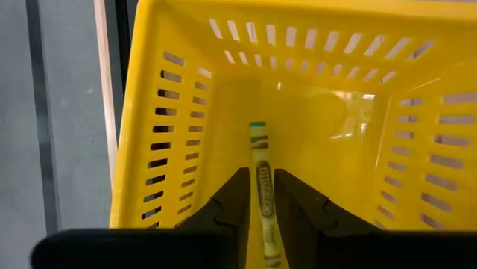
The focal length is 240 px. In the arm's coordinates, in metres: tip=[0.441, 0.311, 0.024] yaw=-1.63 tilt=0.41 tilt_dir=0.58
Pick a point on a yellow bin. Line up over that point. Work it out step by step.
Yellow bin: at (348, 70)
Spot straight below the gripper: (263, 178)
Error right in the picture ≈ 0.036 m
Error up in the picture ≈ 0.047 m
Picture right, in the arm's axes = (cos(yaw), sin(yaw)) = (cos(-1.63), sin(-1.63)) = (-0.059, -0.998)
Picture up, in the arm's axes = (-sin(yaw), cos(yaw)) = (0.998, -0.059)
Move = error right × picture right + error up × picture up = 0.036 × (-0.059, -0.998) + 0.047 × (0.998, -0.059) = (0.045, -0.039) m
New position = tip + move = (0.441, 0.311) + (0.045, -0.039) = (0.486, 0.272) m
Length of the move = √(0.045² + (-0.039)²) = 0.060 m
Already lined up (within 0.02 m)? 0.060 ≥ 0.02, so no
